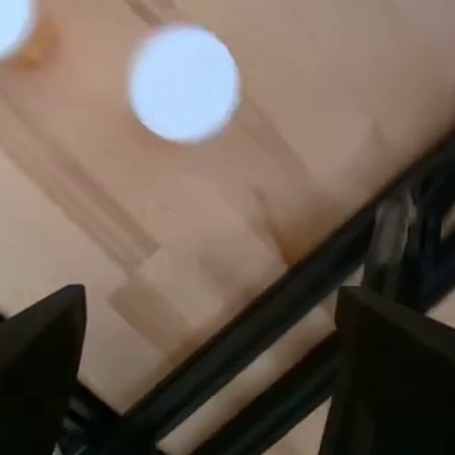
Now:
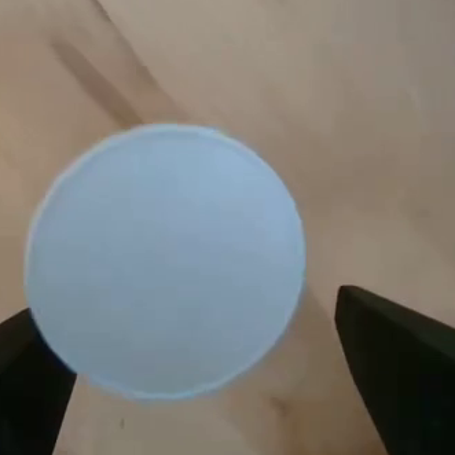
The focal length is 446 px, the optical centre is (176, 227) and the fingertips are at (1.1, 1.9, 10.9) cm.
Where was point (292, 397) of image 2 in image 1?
[265, 188]
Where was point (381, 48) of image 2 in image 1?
out of view
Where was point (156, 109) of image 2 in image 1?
[171, 17]
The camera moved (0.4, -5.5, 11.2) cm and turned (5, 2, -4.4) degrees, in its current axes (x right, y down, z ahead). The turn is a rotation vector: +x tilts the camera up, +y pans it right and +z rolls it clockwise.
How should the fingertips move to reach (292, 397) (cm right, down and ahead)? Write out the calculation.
Match in image 1: (265, 188)
Lens distortion: small
Corrected for the turn = (265, 188) rotated by (-5, -2, 4.4) degrees = (250, 233)
Parallax in y = 233 - 397 = -164 px
Pixels from centre = 233 - 227 = 6 px
Depth = (focal length * move down - pixels from centre * move ahead) / parallax = (446 * (-5.5) - 6 * 11.2) / (-164) = (-2453 - 67.2) / (-164) = -2520.2 / (-164) = 15.4 cm
Right of the camera = (x - centre x) * depth / focal length = (292 - 176) * 15.4 / 446 = 4.0 cm
Down from the camera = (y - centre y) * depth / focal length = (397 - 227) * 15.4 / 446 = 5.9 cm
Offset = (right, down, depth) - fingertips = (4.0, 5.9, 15.4) - (1.1, 1.9, 10.9) = (2.9, 4.0, 4.5) cm
Between the fingers? no
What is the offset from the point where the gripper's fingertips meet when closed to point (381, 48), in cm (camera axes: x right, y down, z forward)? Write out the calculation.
Match in image 1: out of view, so can't triangulate
Depth by eye ≈ 13.8 cm
Right of the camera = (x - centre x) * depth / focal length = (381 - 176) * 13.8 / 446 = 6.3 cm
Down from the camera = (y - centre y) * depth / focal length = (48 - 227) * 13.8 / 446 = -5.5 cm
Offset = (right, down, depth) - fingertips = (6.3, -5.5, 13.8) - (1.1, 1.9, 10.9) = (5.2, -7.4, 2.9) cm
Between the fingers? no
